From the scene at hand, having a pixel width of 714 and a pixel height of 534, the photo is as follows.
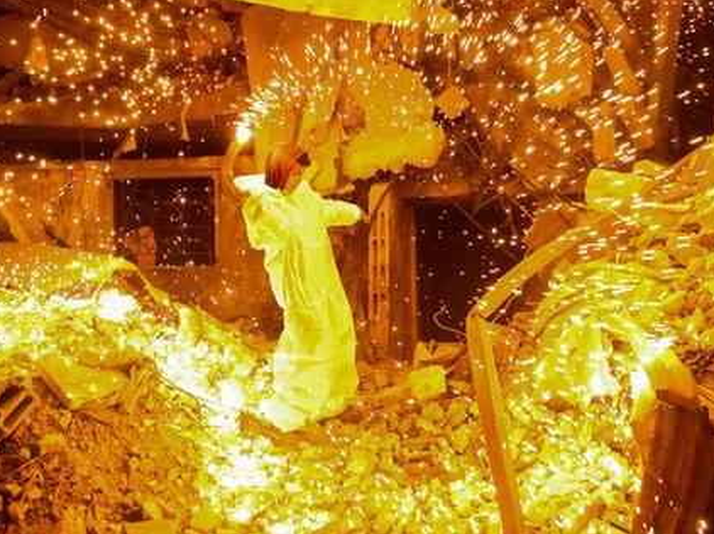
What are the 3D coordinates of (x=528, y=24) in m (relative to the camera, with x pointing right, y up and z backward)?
(1.85, 2.62, -6.50)

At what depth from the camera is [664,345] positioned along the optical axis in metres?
4.14

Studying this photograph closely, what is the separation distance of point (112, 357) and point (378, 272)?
309cm

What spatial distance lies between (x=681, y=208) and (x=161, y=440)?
4.66 m

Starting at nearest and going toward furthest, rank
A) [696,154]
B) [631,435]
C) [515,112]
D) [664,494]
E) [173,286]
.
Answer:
[664,494] → [631,435] → [696,154] → [515,112] → [173,286]

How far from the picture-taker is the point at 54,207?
7999 millimetres

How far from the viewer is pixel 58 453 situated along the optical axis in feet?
14.7

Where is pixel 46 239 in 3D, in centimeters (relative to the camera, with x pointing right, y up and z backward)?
(-404, 37, -800)

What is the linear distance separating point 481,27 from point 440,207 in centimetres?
277

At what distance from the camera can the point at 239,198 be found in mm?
7502

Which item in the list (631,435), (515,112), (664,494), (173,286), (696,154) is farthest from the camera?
(173,286)

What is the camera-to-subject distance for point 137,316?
6.27m

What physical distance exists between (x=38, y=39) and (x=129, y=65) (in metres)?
1.17

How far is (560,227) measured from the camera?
626 centimetres

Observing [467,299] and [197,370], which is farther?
[467,299]

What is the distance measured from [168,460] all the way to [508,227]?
473 cm

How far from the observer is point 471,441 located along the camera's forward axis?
530 cm

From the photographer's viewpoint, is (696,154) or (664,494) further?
(696,154)

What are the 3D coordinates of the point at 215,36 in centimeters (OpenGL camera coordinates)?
(-173, 283, -735)

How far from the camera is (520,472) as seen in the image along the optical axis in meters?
4.69

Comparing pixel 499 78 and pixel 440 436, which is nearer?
pixel 440 436

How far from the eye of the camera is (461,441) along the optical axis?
17.4 feet

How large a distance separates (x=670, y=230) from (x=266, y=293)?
4.59 m
